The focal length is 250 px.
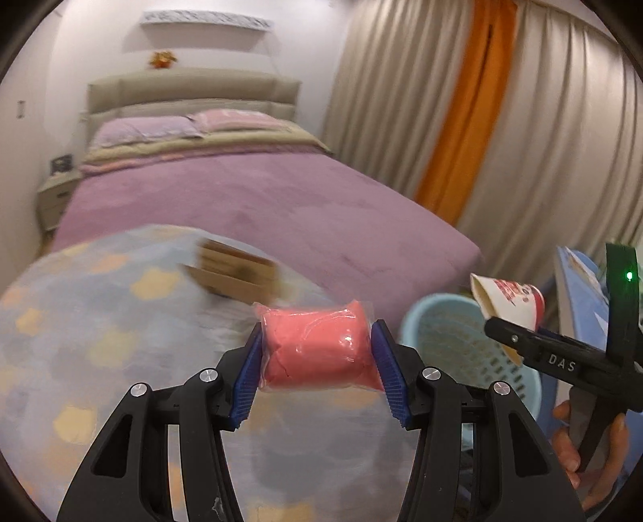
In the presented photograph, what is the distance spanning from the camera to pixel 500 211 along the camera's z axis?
1337 mm

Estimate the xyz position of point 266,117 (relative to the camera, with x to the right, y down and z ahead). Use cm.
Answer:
(-41.4, -110.6, 156.4)

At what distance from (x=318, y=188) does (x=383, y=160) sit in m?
1.14

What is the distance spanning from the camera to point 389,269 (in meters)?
0.72

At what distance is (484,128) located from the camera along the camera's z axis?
126.0cm

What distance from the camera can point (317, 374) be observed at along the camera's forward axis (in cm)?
9.8

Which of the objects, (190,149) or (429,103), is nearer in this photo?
(190,149)

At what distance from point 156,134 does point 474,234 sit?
2175mm

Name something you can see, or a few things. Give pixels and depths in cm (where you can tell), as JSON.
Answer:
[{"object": "cup", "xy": [509, 301], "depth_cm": 17.6}, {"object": "pink plastic-wrapped packet", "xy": [317, 349], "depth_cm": 10.0}, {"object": "patterned round table", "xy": [80, 321]}, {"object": "basket", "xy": [442, 341], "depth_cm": 42.4}]

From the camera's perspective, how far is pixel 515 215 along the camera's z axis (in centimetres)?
125.6

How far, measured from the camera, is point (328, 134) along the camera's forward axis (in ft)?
7.91

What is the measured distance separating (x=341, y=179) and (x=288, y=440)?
133.2 cm

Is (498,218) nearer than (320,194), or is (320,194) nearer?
(320,194)

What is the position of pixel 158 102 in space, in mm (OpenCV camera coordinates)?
(-1220, -1219, 1231)

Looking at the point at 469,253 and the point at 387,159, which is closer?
the point at 469,253

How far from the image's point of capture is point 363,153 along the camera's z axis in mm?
2094

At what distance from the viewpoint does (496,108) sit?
1.16 meters

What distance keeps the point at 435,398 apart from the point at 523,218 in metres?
1.77
